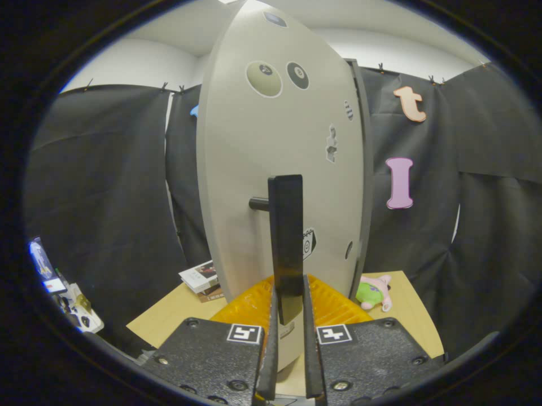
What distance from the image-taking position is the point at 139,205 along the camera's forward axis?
0.883 meters

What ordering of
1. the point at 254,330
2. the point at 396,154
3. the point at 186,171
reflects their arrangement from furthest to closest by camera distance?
the point at 186,171
the point at 396,154
the point at 254,330

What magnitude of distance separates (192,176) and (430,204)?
1.397 meters

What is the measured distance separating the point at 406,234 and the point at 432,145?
1.993 feet

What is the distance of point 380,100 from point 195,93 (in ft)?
3.771

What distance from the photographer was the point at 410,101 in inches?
24.47

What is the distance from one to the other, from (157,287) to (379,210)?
147.2cm

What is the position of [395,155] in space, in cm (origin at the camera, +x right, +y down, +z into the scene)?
(62.1, -28.0, 73.2)

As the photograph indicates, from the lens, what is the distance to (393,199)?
0.771m

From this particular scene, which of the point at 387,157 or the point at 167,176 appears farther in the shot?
the point at 167,176

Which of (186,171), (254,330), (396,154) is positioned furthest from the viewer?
(186,171)

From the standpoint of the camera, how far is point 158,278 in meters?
0.944

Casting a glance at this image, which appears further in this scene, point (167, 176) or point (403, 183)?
point (167, 176)

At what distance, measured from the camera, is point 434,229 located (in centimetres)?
71.5

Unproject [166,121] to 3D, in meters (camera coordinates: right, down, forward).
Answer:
(-0.764, -0.661, 1.009)

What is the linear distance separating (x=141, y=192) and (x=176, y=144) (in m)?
0.412

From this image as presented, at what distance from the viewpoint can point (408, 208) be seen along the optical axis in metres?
0.754

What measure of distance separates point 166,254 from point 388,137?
1545 millimetres

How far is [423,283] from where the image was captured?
29.92 inches

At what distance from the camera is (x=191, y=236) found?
110.7 cm

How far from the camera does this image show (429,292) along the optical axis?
2.407 ft

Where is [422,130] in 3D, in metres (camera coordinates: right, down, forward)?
(0.806, -0.468, 0.648)
